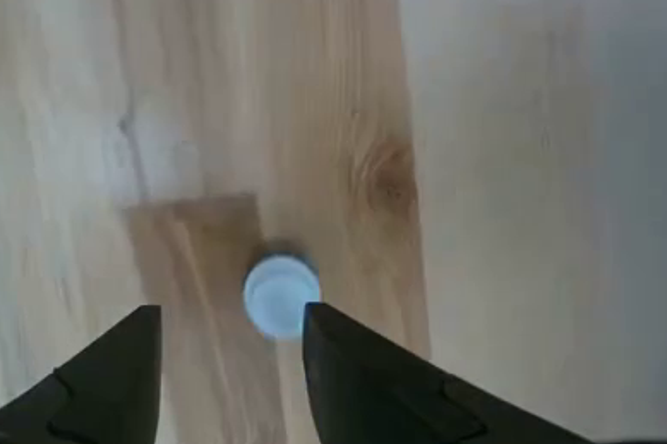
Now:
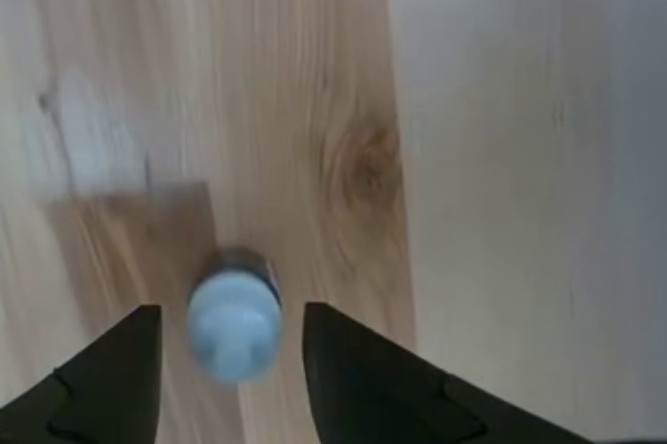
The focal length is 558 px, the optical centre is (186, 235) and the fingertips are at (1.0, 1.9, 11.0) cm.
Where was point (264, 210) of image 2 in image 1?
[302, 213]
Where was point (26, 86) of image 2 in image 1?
[110, 114]
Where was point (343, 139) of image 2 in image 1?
[367, 158]
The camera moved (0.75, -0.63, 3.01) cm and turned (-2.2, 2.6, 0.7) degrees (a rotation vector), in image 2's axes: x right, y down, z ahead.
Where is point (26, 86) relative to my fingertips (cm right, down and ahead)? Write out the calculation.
Match in image 1: (110, 114)
Lens distortion: small
With the camera's turn undone = (110, 114) rotated by (2.2, -2.6, -0.7) degrees = (82, 91)
Disparity in x = 82 - 26 = 56 px
Pixels from centre = 82 - 186 = -104 px
Depth = (focal length · move right - pixels from centre · move ahead) / disparity = (558 · 0.75 - (-104) · 3.01) / 56 = (418.5 - (-313.04)) / 56 = 731.54 / 56 = 13.1 cm
Right of the camera = (x - centre x) · depth / focal length = (26 - 186) · 13.1 / 558 = -3.8 cm
Down from the camera = (y - centre y) · depth / focal length = (86 - 235) · 13.1 / 558 = -3.5 cm
From the fingertips = (right, down, depth) - fingertips = (-3.8, -3.5, 13.1) - (1.0, 1.9, 11.0) = (-4.8, -5.4, 2.1) cm
Between the fingers? no
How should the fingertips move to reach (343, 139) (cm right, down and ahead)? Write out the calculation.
Match in image 1: (367, 158)
Lens distortion: small
With the camera's turn undone = (367, 158) rotated by (2.2, -2.6, -0.7) degrees = (339, 135)
Disparity in x = 339 - 343 = -4 px, too small to triangulate
Estimated depth ≈ 12.9 cm
Right of the camera = (x - centre x) · depth / focal length = (343 - 186) · 12.9 / 558 = 3.6 cm
Down from the camera = (y - centre y) · depth / focal length = (139 - 235) · 12.9 / 558 = -2.2 cm
From the fingertips = (right, down, depth) - fingertips = (3.6, -2.2, 12.9) - (1.0, 1.9, 11.0) = (2.6, -4.1, 1.9) cm
Between the fingers? no
